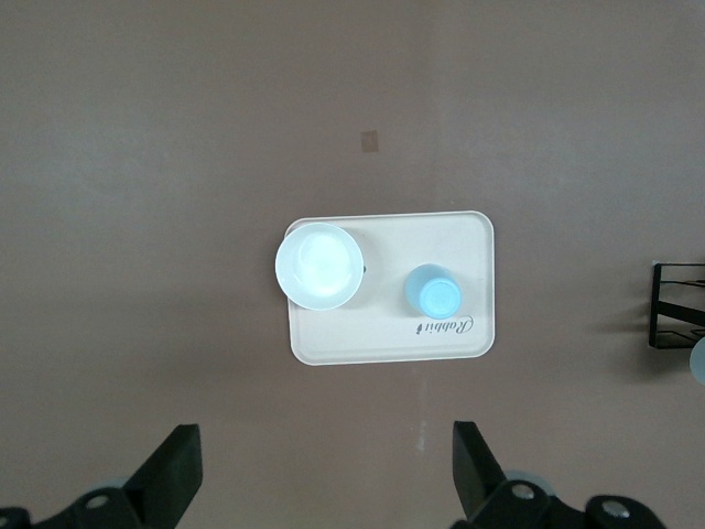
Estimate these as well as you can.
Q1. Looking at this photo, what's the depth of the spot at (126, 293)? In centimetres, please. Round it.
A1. I'd say 64 centimetres.

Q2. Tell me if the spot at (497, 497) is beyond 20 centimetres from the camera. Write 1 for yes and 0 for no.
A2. 0

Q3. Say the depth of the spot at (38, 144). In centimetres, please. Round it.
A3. Roughly 61 centimetres from the viewpoint.

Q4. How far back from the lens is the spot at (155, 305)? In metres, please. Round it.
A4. I'd say 0.64 metres.

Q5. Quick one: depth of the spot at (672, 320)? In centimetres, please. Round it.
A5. 65 centimetres.

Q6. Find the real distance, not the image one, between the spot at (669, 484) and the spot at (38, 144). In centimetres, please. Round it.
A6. They're about 110 centimetres apart.

